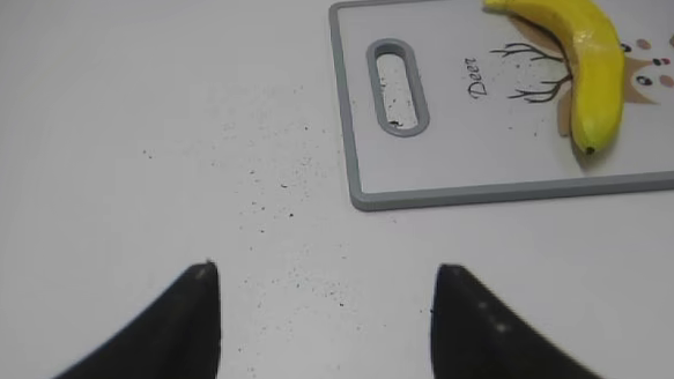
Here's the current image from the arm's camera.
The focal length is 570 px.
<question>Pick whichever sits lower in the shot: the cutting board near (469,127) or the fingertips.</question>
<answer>The fingertips are lower in the shot.</answer>
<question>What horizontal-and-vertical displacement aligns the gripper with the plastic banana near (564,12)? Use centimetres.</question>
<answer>In the wrist camera view, aligning the jaws with the plastic banana near (564,12) takes a move of 19.7 cm right and 2.0 cm up.</answer>
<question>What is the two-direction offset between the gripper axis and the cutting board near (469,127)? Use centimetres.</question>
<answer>To line the gripper up with the cutting board near (469,127) in its own frame, it should move 11.2 cm right and 5.8 cm down.</answer>
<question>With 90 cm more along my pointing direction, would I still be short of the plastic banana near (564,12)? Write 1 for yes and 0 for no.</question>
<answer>0</answer>
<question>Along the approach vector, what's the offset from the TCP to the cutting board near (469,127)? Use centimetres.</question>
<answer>For the fingertips to be even with the cutting board near (469,127), the arm must advance 31.0 cm.</answer>
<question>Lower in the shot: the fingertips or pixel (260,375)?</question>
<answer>In the shot, pixel (260,375) appears lower than the fingertips.</answer>
